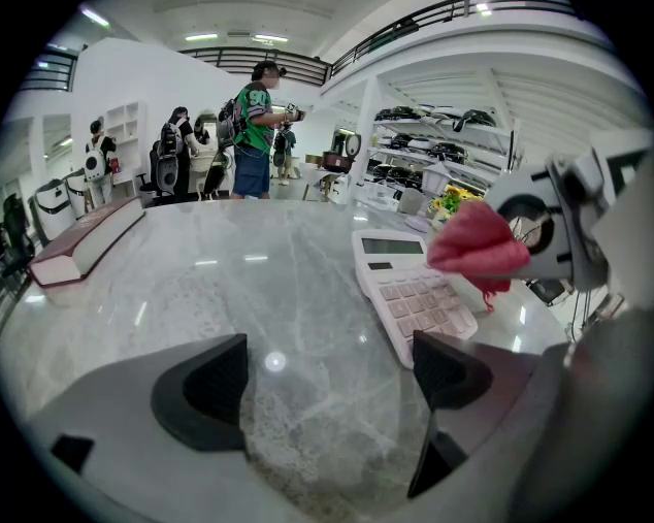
Give me the depth of the marble table at column 236, row 278. Measure in centimetres. 14.6
Find the pink calculator and give the pixel. column 411, row 292
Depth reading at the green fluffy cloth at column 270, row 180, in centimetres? Not in this picture
